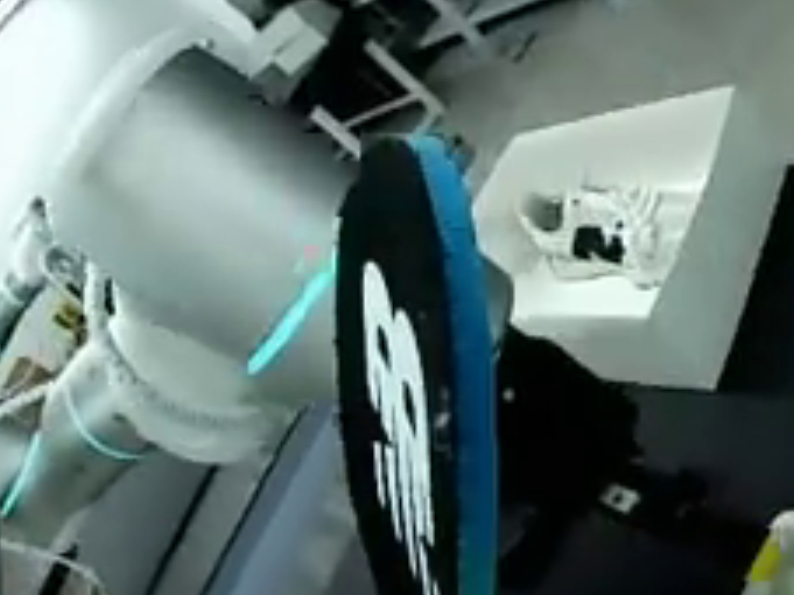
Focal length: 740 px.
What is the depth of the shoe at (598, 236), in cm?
93.6
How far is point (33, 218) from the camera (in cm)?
144.3
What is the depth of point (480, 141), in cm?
342.6
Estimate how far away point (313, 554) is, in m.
1.071
